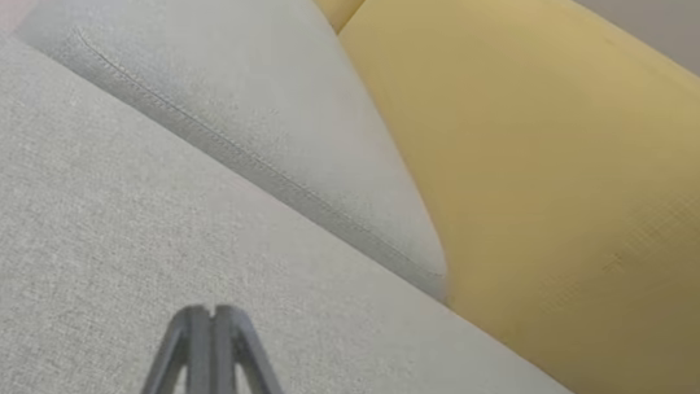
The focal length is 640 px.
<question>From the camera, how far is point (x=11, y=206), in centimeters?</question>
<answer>25.0 centimeters or so.</answer>
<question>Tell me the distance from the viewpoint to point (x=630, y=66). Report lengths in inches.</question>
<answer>The depth is 35.9 inches.</answer>
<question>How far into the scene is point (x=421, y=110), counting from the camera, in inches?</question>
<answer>46.1 inches, roughly.</answer>
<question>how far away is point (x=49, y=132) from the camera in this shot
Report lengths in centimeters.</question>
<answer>It's about 32.0 centimeters away.</answer>
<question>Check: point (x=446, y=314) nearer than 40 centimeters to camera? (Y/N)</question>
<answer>N</answer>
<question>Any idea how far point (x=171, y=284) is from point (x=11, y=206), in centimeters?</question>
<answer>Approximately 8.1 centimeters.</answer>
